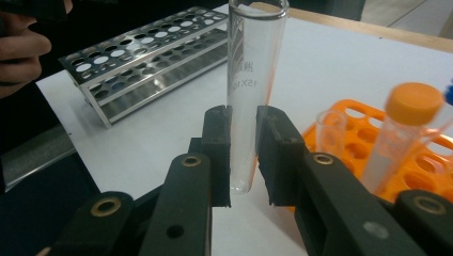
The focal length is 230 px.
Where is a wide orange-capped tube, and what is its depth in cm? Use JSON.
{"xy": [416, 100], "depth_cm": 10.5}
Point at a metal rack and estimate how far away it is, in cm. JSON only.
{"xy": [136, 52], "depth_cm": 31.1}
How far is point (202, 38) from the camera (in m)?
0.375
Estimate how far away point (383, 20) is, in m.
2.059
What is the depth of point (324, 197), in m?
0.059
